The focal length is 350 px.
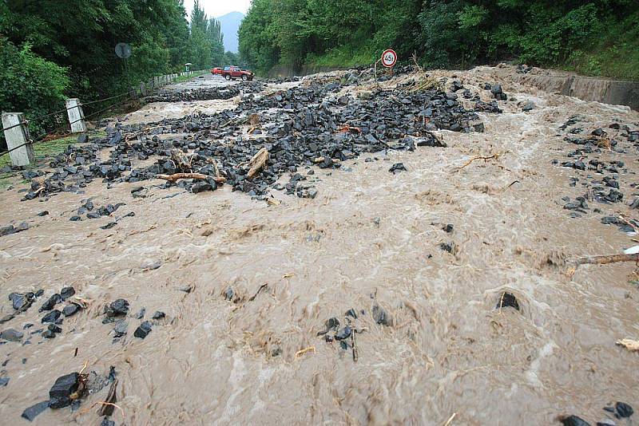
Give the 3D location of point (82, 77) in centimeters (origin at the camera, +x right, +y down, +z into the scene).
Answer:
(-1047, -599, 1552)

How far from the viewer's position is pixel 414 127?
9.85 metres

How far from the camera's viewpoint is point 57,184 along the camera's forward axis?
6.98 meters

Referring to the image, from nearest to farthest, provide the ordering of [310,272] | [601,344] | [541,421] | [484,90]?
[541,421] → [601,344] → [310,272] → [484,90]

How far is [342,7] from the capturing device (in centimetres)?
2966

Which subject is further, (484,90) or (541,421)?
(484,90)

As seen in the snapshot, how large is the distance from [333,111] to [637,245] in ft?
31.7

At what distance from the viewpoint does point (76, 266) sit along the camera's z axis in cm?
442

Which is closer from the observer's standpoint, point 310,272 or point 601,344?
point 601,344

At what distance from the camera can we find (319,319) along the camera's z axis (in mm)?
3547

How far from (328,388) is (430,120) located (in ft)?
30.4

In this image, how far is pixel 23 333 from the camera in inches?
133

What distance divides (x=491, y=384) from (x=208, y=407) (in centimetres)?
226

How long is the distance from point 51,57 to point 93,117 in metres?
2.47

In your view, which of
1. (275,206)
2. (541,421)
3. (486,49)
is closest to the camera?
(541,421)

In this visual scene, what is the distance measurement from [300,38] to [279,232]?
3889cm

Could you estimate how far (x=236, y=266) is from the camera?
4379mm

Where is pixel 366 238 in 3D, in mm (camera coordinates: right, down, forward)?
(654, 352, 4914)

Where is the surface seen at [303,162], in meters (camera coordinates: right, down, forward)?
(-0.36, -1.13, 7.80)

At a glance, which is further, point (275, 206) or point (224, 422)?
point (275, 206)

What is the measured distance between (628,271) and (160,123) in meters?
13.0

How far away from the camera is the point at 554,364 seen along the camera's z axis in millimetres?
3006

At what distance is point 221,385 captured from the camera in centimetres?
289
